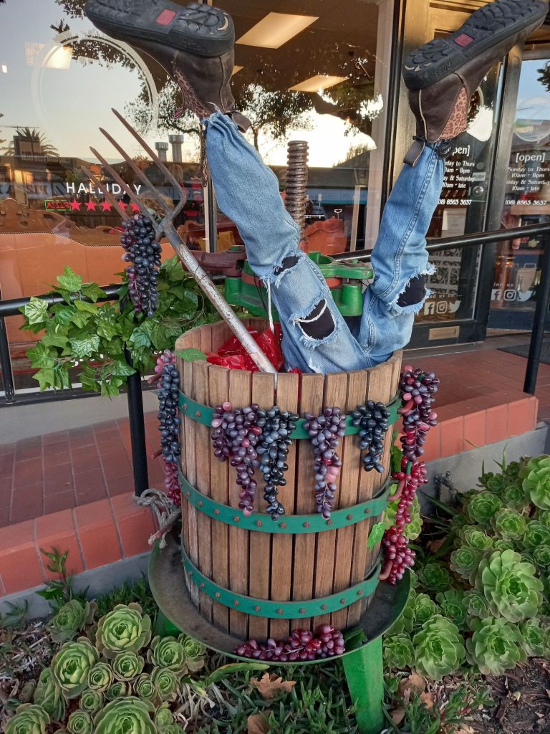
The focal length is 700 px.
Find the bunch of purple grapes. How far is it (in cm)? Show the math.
Location: (326, 454)
Edges: (326, 519), (327, 408)
Span in the image = √((327 − 326)² + (519 − 408)²) = 111 px
Physical span ≈ 24.5 cm
Depth = focal length × physical span ÷ span in the image = 700 × 24.5 ÷ 111 = 154.5 cm
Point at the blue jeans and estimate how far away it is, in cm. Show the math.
Location: (305, 279)
Edges: (204, 121), (408, 337)
Span in the image = √((408 − 204)² + (337 − 121)²) = 297 px
Physical span ≈ 69.4 cm
Depth = focal length × physical span ÷ span in the image = 700 × 69.4 ÷ 297 = 163.6 cm
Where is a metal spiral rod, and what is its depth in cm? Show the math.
Location: (297, 182)
Edges: (297, 140), (302, 236)
Span in the image = √((302 − 297)² + (236 − 140)²) = 96 px
Physical span ≈ 24.6 cm
Depth = focal length × physical span ÷ span in the image = 700 × 24.6 ÷ 96 = 179.4 cm
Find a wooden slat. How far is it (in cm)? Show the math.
Location: (258, 537)
Edges: (258, 639), (265, 374)
Span in the image = √((265 − 258)² + (639 − 374)²) = 265 px
Physical span ≈ 63.4 cm
Depth = focal length × physical span ÷ span in the image = 700 × 63.4 ÷ 265 = 167.5 cm
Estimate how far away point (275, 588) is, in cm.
170.8
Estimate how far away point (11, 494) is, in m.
2.56
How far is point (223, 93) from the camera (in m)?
1.46
